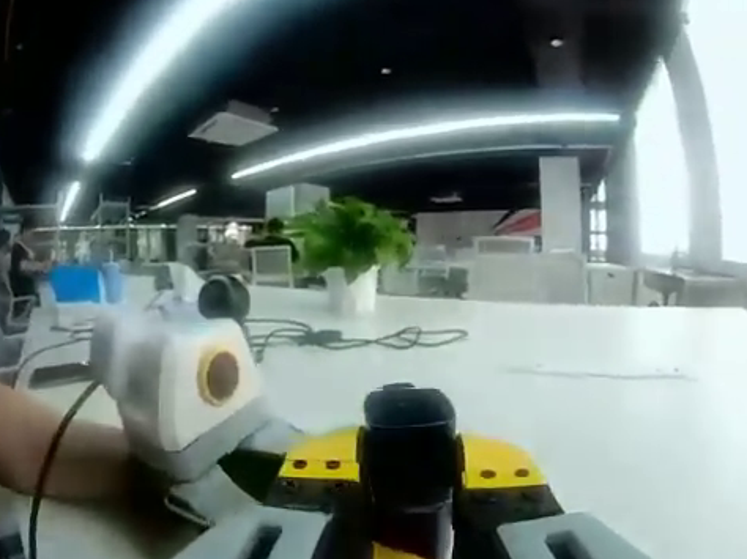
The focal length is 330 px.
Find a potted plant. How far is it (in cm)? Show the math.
Pixel: (345, 240)
Edge pixels: (318, 275), (398, 219)
Span in the image = √((398 − 318)² + (275 − 219)²) = 98 px
True span ≈ 26.0 cm
Depth = focal length × true span / span in the image = 330 × 26.0 / 98 = 87.6 cm
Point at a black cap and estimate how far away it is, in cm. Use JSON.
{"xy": [408, 440], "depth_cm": 9.0}
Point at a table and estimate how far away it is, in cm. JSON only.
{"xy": [661, 436], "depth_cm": 22.4}
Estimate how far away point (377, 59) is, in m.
2.562
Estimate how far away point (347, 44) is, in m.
2.313
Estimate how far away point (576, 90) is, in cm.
288.3
